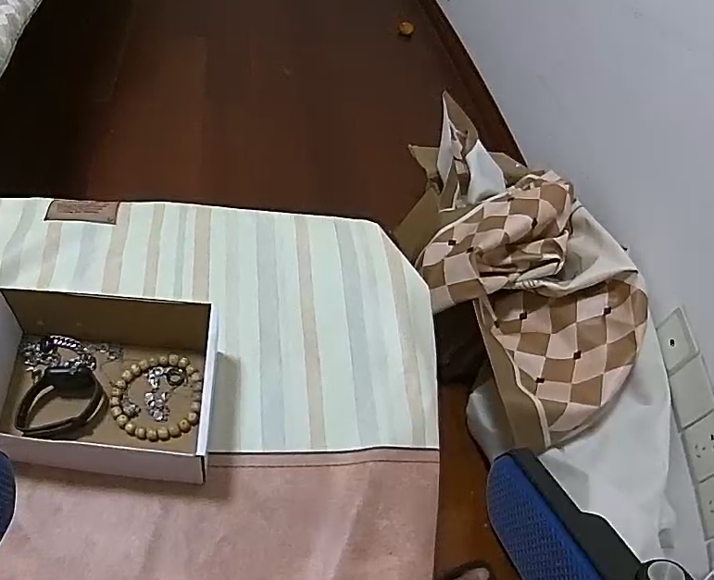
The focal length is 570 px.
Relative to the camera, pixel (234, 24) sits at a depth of 1.574 m.
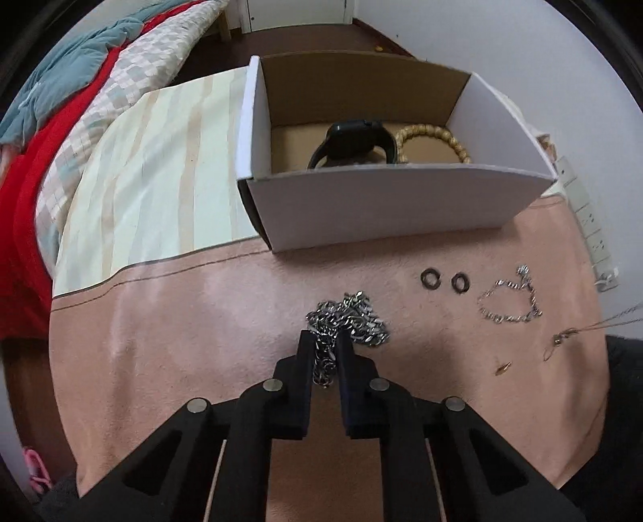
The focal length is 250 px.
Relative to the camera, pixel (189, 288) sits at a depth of 0.134 m.
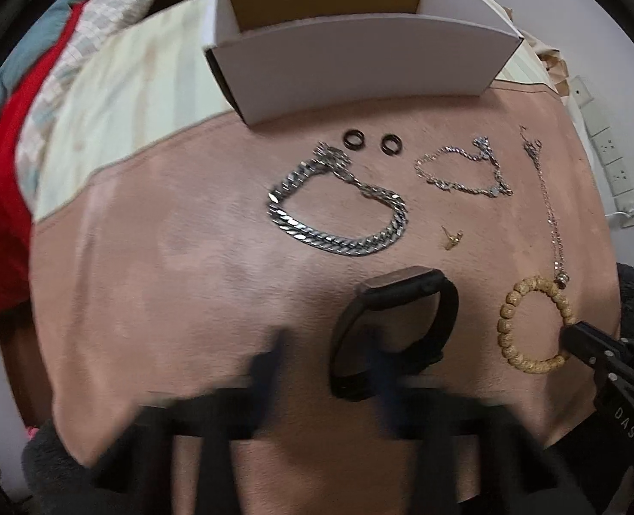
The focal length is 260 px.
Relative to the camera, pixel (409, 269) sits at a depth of 0.125 m.
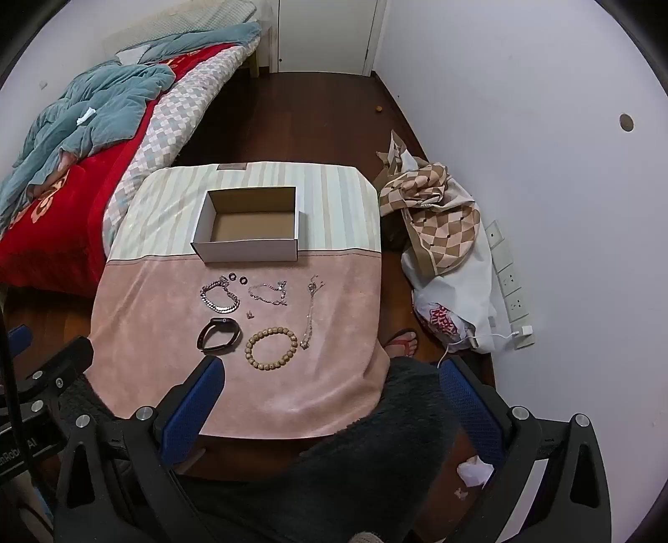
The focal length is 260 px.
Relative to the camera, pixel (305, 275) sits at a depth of 0.447 m.
